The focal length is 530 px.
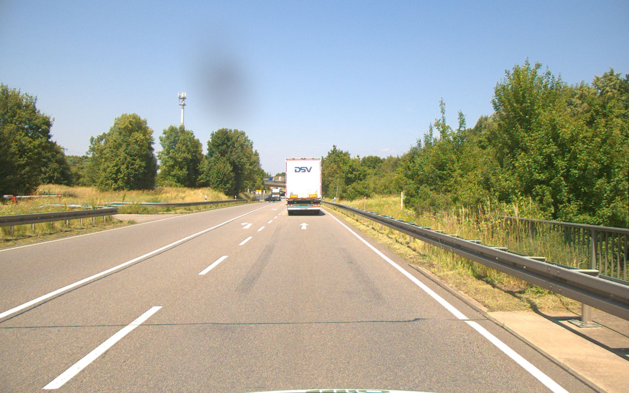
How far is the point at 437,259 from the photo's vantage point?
1113 cm

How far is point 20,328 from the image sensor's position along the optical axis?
598 centimetres

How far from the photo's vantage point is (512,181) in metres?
16.2

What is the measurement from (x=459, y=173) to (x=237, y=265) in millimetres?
15807

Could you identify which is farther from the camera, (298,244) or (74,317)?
(298,244)

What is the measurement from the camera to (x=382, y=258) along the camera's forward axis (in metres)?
12.8

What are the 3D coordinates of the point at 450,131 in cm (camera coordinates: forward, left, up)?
(2657, -659, 298)

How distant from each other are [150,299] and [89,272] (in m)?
3.31

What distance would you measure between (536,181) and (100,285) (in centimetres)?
1278

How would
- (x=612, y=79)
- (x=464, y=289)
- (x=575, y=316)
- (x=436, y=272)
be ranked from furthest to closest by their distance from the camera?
(x=612, y=79) > (x=436, y=272) > (x=464, y=289) > (x=575, y=316)

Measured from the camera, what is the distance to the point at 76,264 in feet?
37.0

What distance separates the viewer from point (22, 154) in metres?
45.8

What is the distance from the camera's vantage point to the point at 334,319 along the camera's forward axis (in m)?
6.46

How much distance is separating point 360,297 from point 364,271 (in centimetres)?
255

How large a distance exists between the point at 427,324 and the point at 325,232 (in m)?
15.2

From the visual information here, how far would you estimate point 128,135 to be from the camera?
71.5 m

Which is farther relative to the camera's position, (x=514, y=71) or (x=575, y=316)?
(x=514, y=71)

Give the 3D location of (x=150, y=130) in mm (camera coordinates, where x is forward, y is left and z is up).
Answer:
(79403, 25454, 9033)

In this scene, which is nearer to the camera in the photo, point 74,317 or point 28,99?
point 74,317

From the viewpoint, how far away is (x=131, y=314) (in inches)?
259

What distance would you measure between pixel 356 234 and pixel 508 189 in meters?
6.12

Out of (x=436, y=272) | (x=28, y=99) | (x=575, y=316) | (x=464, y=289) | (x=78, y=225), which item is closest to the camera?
(x=575, y=316)

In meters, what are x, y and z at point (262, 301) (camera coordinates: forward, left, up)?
(7.60, 0.82, -1.48)
